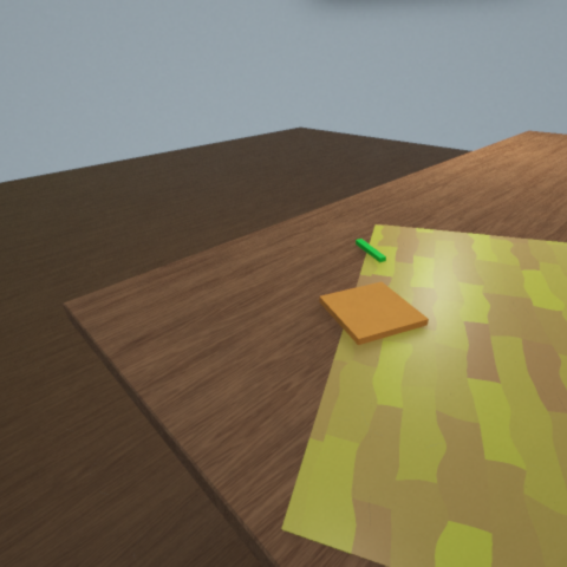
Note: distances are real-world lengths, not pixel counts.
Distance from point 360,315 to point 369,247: 0.202 m
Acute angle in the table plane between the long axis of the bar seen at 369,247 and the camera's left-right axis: 69°
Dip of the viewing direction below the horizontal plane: 31°
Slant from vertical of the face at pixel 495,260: 90°
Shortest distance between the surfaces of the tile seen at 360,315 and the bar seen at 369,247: 0.076 m
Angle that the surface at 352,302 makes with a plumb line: 90°
